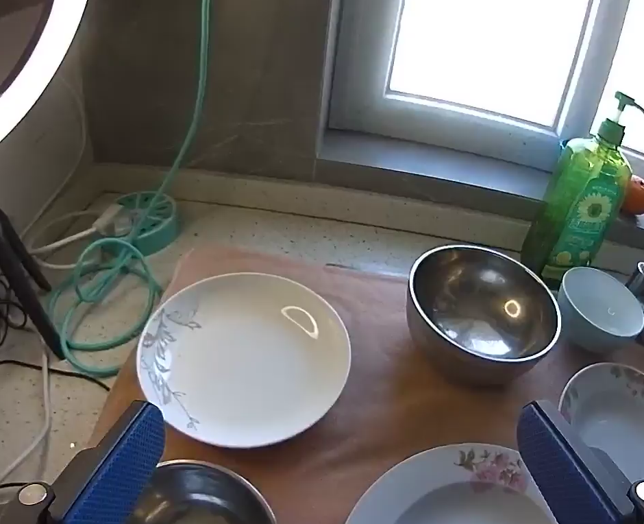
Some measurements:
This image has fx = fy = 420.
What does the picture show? Bowls and plates sit on a brown mat on a speckled counter by a window, with two blue gripper fingers at the bottom edge.
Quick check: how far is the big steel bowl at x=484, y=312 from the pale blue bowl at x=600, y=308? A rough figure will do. 17 centimetres
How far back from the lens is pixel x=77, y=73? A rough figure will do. 49 centimetres
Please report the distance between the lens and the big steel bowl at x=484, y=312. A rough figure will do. 38 centimetres
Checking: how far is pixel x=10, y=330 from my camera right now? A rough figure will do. 39 centimetres
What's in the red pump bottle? The pump bottle is green; its contents aren't certain.
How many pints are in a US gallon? Eight pints
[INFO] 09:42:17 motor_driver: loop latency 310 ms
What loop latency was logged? The logged loop latency was 310 ms.
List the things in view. There are steel bowls, floral dishes, a small pale bowl, a pump bottle, a power strip with cables, a brown mat, a window and blue gripper fingers.
